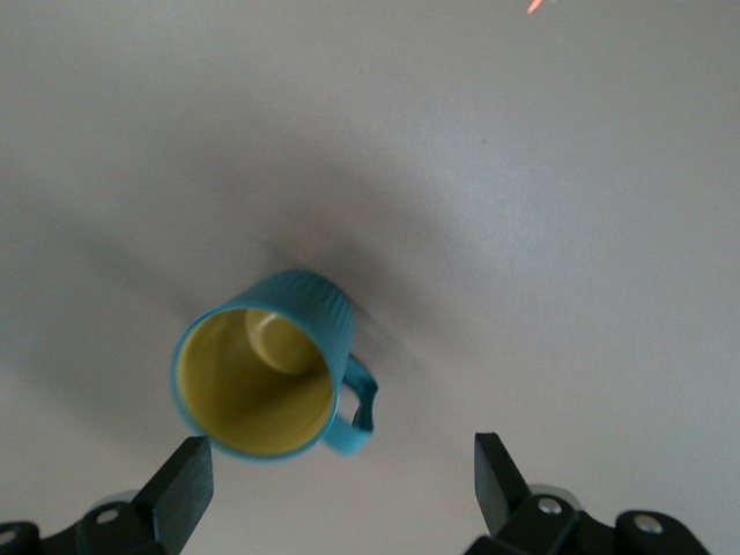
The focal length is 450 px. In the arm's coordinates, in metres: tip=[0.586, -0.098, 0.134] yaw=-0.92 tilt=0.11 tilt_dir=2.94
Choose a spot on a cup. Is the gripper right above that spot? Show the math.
Cup: at (263, 364)
Going straight down, the gripper lands at: (372, 330)
Offset right in the picture: about -0.073 m
Offset up in the picture: about -0.023 m
Picture right, in the arm's axes = (cos(yaw), sin(yaw)) = (cos(-0.92), sin(-0.92)) = (0.606, -0.796)
Picture up, in the arm's axes = (-sin(yaw), cos(yaw)) = (0.796, 0.606)
Move = offset right * picture right + offset up * picture up = -0.073 * (0.606, -0.796) + (-0.023) * (0.796, 0.606) = (-0.063, 0.044) m
New position = tip + move = (0.586, -0.098) + (-0.063, 0.044) = (0.523, -0.054) m
Distance to move = sqrt((-0.063)^2 + 0.044^2) = 0.077 m
Lined up (within 0.02 m)? 0.077 >= 0.02, so no
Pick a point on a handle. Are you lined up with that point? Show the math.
Handle: at (345, 438)
Going straight down, the gripper lands at: (372, 330)
Offset right in the picture: about -0.011 m
Offset up in the picture: about -0.046 m
Picture right, in the arm's axes = (cos(yaw), sin(yaw)) = (cos(-0.92), sin(-0.92)) = (0.606, -0.796)
Picture up, in the arm's axes = (-sin(yaw), cos(yaw)) = (0.796, 0.606)
Move = offset right * picture right + offset up * picture up = -0.011 * (0.606, -0.796) + (-0.046) * (0.796, 0.606) = (-0.043, -0.019) m
New position = tip + move = (0.586, -0.098) + (-0.043, -0.019) = (0.543, -0.117) m
Distance to move = sqrt((-0.043)^2 + (-0.019)^2) = 0.047 m
Lined up (within 0.02 m)? 0.047 >= 0.02, so no
